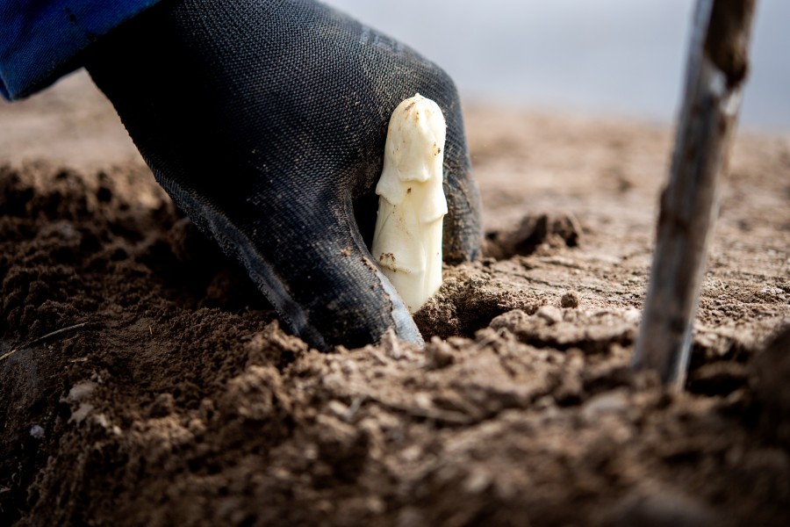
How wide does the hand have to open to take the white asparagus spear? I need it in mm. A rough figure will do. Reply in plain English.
I'd put it at 23 mm.
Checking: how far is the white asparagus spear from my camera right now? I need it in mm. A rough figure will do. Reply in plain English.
About 314 mm from the camera.
